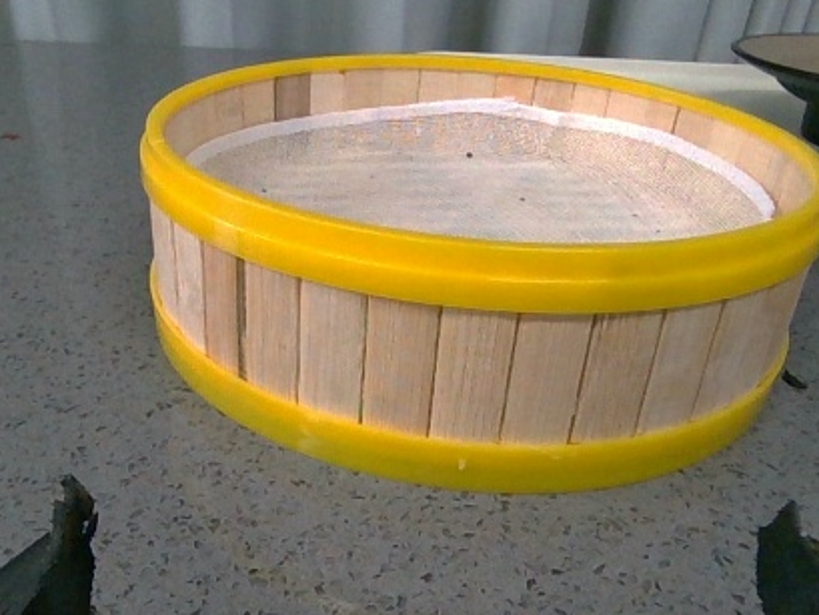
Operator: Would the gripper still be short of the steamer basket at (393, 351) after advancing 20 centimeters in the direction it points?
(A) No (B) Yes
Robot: A
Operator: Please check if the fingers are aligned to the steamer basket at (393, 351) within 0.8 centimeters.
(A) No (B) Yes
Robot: A
